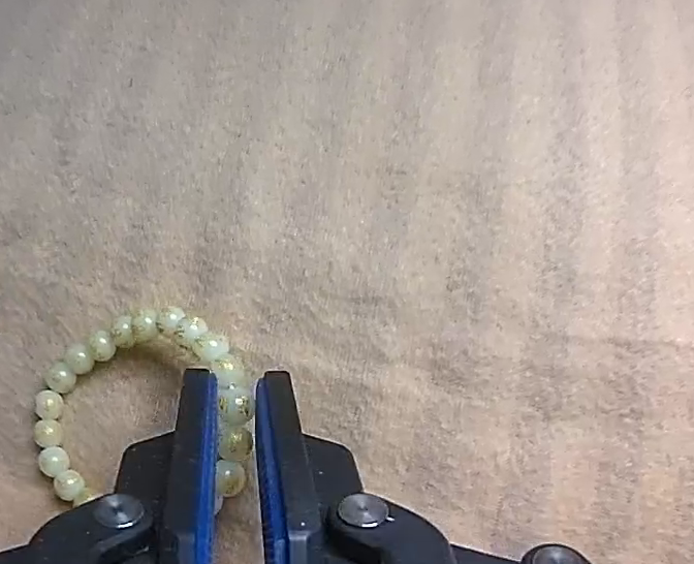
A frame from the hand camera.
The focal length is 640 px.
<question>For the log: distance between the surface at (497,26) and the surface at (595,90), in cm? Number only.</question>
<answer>3.5</answer>
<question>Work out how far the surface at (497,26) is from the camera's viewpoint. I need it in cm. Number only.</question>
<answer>17.5</answer>
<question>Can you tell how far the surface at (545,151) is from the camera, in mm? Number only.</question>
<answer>159</answer>
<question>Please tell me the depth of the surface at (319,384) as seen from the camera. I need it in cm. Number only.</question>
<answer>14.6</answer>
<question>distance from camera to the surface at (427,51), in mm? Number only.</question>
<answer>174</answer>
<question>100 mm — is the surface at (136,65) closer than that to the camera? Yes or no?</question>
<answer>No</answer>
